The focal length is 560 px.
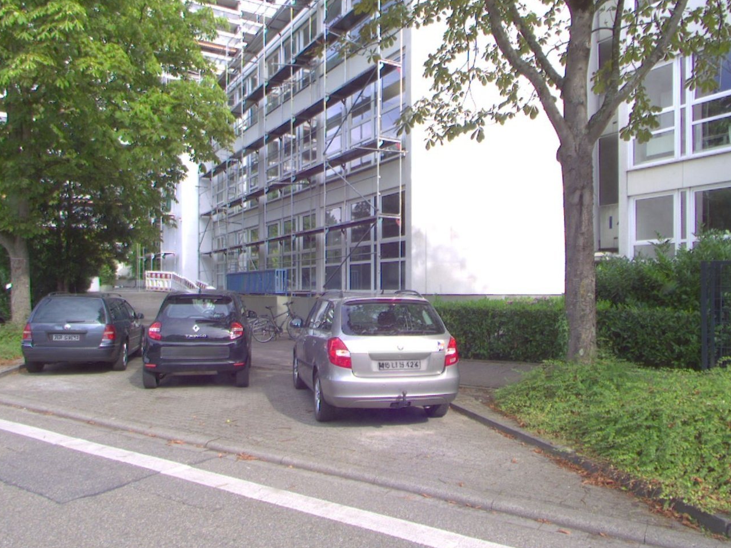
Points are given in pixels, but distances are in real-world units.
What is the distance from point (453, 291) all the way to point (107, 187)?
1203 centimetres

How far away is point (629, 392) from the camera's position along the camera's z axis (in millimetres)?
6101

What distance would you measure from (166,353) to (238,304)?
55.0 inches

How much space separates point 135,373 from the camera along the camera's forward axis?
10413mm

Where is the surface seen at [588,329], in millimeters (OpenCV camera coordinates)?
(2687, 648, 6795)

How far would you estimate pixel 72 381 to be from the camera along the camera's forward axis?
9.37 metres

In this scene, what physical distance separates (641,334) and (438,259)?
656 centimetres

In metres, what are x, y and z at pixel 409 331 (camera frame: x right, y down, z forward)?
(0.62, 0.79, 8.05)

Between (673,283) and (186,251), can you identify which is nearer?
(673,283)

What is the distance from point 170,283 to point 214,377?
2039cm

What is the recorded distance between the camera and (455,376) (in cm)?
626

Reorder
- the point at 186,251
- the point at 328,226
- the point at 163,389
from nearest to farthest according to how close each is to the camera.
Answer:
the point at 163,389, the point at 328,226, the point at 186,251

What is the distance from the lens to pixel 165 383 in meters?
9.42

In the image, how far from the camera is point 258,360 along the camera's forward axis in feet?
41.7

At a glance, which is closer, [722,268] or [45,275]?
[722,268]

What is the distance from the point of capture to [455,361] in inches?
247

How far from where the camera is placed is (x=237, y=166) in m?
28.3

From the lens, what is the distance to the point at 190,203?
3045 centimetres

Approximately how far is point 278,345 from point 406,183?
5.57 m

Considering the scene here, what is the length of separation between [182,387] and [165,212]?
926 cm

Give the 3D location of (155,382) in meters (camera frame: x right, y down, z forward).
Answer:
(-3.29, 1.63, 8.78)

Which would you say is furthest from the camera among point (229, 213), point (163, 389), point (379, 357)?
point (229, 213)

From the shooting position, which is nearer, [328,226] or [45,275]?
[328,226]
